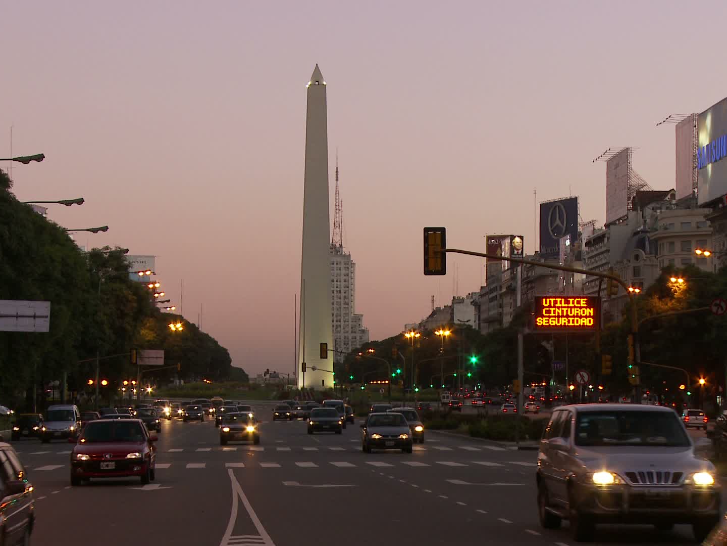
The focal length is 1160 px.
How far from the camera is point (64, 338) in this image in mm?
74237

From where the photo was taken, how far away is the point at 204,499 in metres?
21.7

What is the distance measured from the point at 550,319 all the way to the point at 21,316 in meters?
25.0

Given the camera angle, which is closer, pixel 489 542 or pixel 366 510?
pixel 489 542

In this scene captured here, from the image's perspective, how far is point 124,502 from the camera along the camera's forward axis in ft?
69.9

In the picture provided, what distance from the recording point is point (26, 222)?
198ft

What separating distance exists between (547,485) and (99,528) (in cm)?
645

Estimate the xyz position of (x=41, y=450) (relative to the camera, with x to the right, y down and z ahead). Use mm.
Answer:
(-13018, 7178, 46592)

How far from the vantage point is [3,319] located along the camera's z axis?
54.4 m

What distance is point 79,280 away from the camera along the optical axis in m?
75.6

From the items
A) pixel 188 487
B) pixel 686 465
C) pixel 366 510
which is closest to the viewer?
pixel 686 465

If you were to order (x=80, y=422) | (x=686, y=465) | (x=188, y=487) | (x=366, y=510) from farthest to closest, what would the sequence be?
1. (x=80, y=422)
2. (x=188, y=487)
3. (x=366, y=510)
4. (x=686, y=465)

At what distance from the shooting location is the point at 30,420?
58183 millimetres

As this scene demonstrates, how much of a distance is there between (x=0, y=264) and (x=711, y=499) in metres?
49.7

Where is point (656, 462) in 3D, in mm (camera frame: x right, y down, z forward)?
(3621, 2347, 14394)

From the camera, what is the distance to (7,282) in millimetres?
59998

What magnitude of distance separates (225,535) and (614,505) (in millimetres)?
5073

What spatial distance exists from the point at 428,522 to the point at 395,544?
293 centimetres

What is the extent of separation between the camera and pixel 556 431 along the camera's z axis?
55.0 ft

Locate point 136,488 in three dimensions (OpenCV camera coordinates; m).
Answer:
(-4.92, 4.66, 24.95)

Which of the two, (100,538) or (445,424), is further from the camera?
(445,424)

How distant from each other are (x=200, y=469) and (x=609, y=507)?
19.4 m

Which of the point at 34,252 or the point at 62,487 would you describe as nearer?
the point at 62,487
